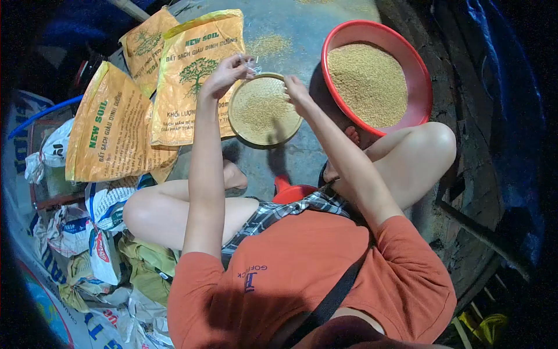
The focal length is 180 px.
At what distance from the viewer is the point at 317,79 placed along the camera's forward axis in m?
0.59

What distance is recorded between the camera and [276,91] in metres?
0.60

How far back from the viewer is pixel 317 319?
138 mm

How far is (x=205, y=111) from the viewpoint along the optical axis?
0.28 metres

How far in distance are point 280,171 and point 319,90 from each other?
1.092 ft

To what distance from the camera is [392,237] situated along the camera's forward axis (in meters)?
0.20

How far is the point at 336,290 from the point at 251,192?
528 mm

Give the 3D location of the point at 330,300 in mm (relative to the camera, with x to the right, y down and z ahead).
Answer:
(61, 144, 158)

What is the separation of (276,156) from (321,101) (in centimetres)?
26.4

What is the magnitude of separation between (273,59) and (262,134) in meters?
0.30

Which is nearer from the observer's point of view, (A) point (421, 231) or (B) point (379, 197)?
(B) point (379, 197)

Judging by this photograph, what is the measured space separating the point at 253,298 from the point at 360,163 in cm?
28.3

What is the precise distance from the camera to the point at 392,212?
234 mm

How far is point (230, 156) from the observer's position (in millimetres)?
652

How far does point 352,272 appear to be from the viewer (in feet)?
0.65

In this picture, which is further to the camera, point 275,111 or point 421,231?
point 421,231

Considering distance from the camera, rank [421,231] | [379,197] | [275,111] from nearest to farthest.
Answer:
[379,197], [275,111], [421,231]

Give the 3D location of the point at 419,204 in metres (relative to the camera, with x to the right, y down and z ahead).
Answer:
(0.694, 0.151, 0.656)

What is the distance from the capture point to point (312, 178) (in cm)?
65.3

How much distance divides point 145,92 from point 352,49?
0.92 meters

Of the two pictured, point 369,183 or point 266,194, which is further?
point 266,194

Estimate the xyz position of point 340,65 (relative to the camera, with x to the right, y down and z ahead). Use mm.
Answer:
(209, -360, 489)

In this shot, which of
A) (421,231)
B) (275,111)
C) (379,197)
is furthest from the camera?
(421,231)
